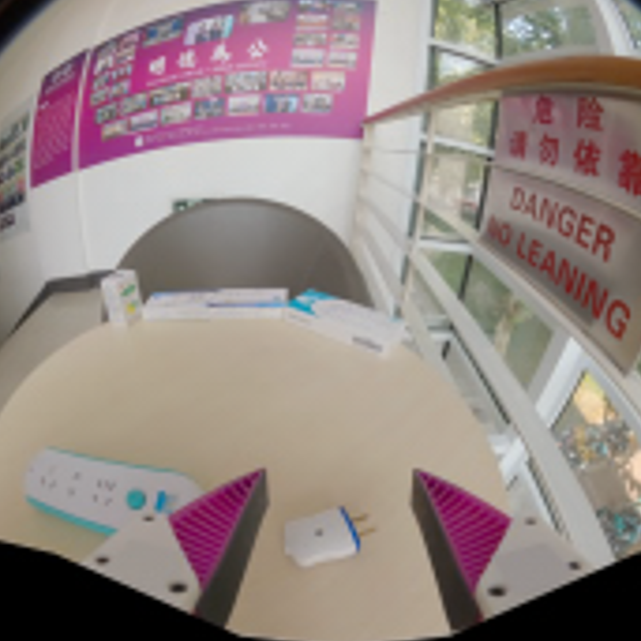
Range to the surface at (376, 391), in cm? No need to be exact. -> Roughly 34 cm.
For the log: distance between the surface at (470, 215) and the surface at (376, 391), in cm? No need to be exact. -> About 238 cm, straight-line.
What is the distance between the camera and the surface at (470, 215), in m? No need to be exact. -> Around 2.26 m.
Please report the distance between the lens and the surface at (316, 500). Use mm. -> Somewhere near 227 mm.
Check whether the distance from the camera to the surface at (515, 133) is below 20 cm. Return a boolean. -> false
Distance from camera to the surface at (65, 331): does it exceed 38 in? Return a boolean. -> true
